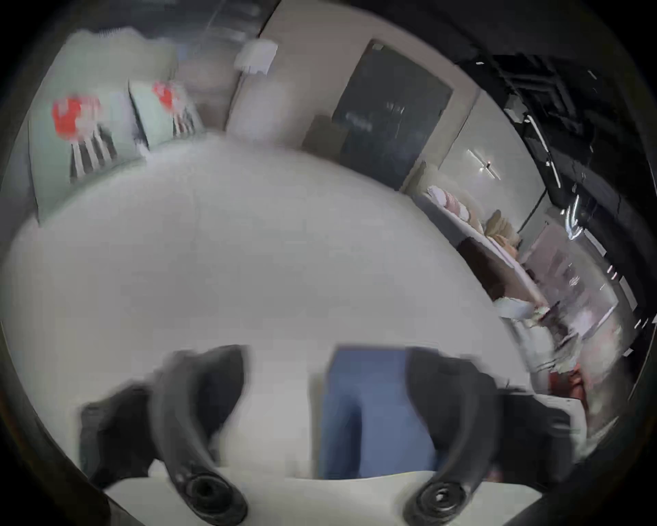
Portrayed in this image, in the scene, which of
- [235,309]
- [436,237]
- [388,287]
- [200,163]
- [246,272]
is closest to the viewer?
[235,309]

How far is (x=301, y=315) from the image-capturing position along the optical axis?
0.249 metres

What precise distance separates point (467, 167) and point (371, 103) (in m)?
2.003

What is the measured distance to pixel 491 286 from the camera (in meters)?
1.286

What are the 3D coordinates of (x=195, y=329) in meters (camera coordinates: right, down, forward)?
(-0.146, 0.073, 0.172)

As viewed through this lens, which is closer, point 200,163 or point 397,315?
point 397,315

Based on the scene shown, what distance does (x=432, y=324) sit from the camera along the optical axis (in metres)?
0.350

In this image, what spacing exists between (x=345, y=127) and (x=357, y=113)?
90.3 centimetres

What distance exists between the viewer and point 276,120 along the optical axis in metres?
2.018

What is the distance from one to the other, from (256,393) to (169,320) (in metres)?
0.125

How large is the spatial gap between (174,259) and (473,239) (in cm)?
221.4

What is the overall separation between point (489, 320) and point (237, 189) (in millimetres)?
862

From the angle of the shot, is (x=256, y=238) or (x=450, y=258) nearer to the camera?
(x=256, y=238)

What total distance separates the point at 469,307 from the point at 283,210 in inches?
23.33

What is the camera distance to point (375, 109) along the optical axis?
6.799ft

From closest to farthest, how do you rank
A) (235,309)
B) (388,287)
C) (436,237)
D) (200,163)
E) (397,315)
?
1. (235,309)
2. (397,315)
3. (388,287)
4. (200,163)
5. (436,237)

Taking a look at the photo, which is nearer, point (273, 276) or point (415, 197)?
point (273, 276)

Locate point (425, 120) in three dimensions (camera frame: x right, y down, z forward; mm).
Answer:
(1432, -2116, 2162)

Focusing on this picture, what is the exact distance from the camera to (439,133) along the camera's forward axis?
2.275 m

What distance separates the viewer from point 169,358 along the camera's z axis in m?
0.135

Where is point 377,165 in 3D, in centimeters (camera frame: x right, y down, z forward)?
(73.2, -146.7, 265.3)

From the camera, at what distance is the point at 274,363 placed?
0.612 feet

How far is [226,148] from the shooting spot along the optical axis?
687 millimetres
